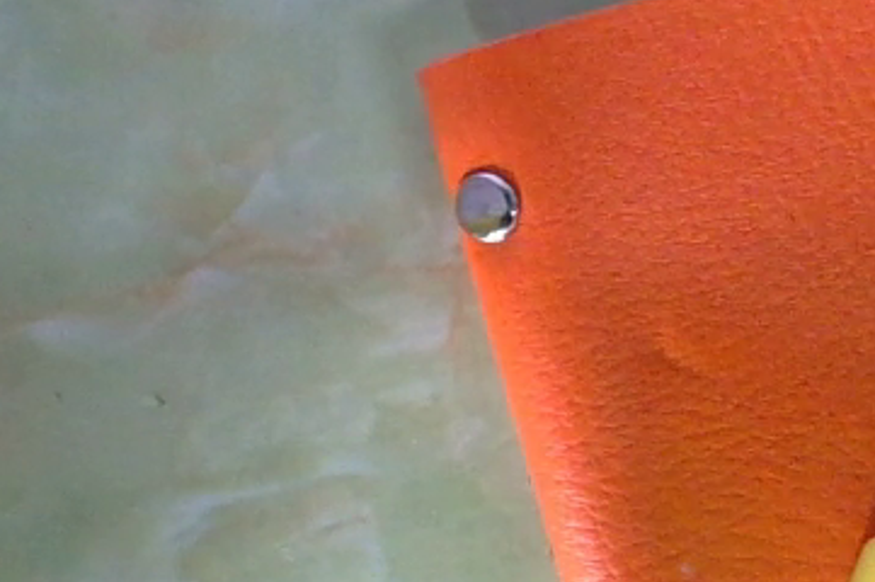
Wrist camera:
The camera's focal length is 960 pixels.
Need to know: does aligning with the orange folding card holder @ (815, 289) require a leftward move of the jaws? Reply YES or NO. NO.
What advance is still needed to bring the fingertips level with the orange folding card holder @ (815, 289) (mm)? Close to 6 millimetres.
